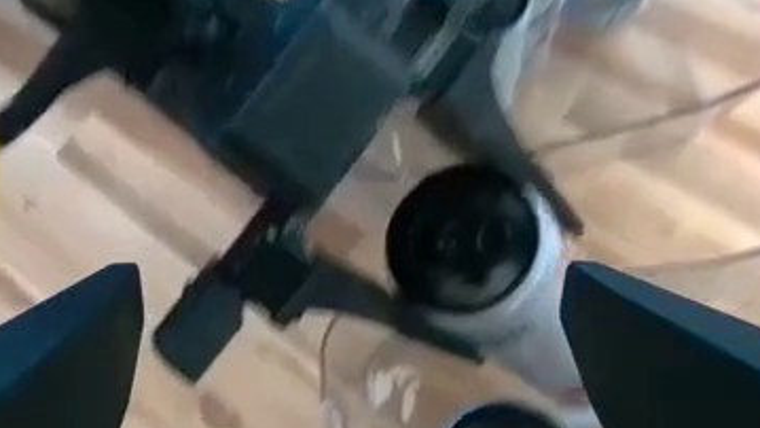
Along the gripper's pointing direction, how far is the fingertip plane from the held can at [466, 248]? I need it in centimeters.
10.7

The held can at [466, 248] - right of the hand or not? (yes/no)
yes

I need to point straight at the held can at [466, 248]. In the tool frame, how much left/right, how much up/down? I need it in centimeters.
4.5 to the right, 4.7 down

